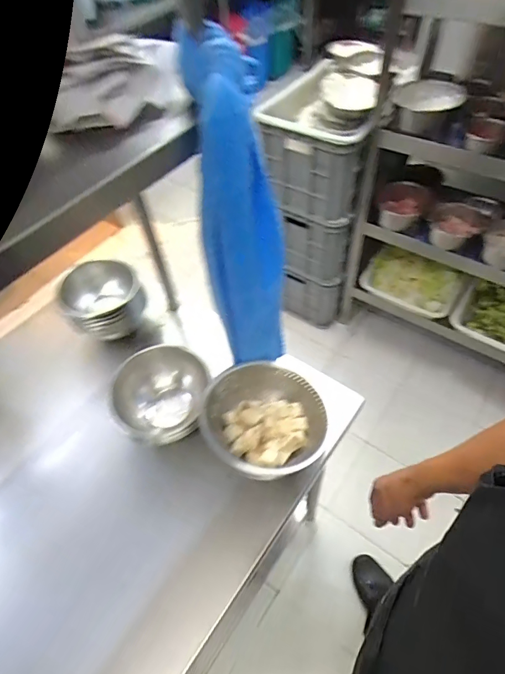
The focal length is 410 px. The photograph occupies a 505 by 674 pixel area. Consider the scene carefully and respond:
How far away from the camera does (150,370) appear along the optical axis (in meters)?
0.709

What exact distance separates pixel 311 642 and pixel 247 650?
0.200 meters

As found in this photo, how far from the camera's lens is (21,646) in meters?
0.844

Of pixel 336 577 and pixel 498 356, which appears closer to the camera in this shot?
pixel 336 577

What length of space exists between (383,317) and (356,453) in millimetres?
666

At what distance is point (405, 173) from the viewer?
1.462 meters

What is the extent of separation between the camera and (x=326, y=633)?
50.18 inches

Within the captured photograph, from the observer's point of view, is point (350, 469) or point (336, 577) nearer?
point (336, 577)

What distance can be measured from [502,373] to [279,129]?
139.5cm

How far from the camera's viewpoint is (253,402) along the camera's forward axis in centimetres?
68.3

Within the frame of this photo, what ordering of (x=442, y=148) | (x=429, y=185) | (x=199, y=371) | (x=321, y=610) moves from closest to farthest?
(x=199, y=371) → (x=442, y=148) → (x=321, y=610) → (x=429, y=185)

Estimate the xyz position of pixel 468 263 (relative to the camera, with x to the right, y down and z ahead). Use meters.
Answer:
(0.742, -0.254, 1.393)

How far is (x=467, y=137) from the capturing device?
44.39 inches

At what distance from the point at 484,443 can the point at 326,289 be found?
1392 mm

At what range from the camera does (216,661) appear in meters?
1.215

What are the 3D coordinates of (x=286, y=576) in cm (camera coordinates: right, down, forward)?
(11.2, 79.9, 135.7)

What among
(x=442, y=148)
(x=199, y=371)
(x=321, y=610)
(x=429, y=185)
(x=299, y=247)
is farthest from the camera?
(x=299, y=247)

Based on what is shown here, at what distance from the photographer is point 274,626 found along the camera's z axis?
1.277 metres

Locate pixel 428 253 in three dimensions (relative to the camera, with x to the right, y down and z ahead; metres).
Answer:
(0.625, -0.297, 1.439)

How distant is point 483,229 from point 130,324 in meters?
1.159

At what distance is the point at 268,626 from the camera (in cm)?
127.4

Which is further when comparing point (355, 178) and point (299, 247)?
point (299, 247)

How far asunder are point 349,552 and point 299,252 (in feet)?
3.754
